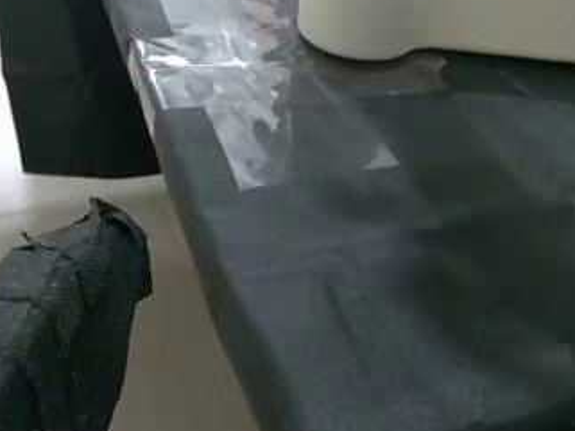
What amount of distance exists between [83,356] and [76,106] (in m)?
0.842

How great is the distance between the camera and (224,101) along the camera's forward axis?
270 mm

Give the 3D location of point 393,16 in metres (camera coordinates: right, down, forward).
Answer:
(0.044, -0.082, 0.294)

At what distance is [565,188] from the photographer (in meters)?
0.248

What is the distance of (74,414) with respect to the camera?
8.3 centimetres

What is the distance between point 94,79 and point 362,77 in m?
0.610

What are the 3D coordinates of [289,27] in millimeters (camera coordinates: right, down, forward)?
(1, -85, 326)

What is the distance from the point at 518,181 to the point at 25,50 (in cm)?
74.1

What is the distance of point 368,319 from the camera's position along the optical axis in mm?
192

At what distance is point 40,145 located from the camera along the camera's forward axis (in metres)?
0.936

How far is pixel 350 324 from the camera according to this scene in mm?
189

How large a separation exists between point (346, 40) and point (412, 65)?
1.30 inches

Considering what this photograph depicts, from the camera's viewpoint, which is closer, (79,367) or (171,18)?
(79,367)

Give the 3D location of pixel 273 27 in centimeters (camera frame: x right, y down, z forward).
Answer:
(-0.6, -8.4, 32.4)

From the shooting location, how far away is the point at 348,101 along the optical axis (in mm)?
281

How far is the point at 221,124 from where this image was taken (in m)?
0.257

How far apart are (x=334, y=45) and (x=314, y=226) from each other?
0.115 metres

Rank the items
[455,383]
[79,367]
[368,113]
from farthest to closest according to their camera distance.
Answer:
[368,113]
[455,383]
[79,367]

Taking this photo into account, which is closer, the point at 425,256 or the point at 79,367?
the point at 79,367

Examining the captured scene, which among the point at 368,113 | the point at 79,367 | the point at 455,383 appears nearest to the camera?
the point at 79,367

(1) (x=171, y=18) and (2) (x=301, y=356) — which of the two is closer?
(2) (x=301, y=356)

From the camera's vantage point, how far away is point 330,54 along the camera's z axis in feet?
1.016

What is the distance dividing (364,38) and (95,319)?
0.234 meters
